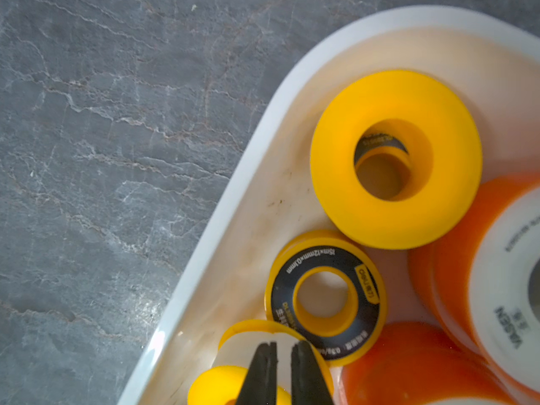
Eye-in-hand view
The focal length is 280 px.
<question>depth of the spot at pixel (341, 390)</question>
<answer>About 5.4 inches</answer>
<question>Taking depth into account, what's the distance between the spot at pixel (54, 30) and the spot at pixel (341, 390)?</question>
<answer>About 9.2 inches</answer>
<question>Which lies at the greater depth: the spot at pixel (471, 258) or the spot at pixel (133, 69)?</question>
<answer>The spot at pixel (133, 69)</answer>
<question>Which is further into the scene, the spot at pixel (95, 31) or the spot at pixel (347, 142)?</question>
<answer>The spot at pixel (95, 31)</answer>
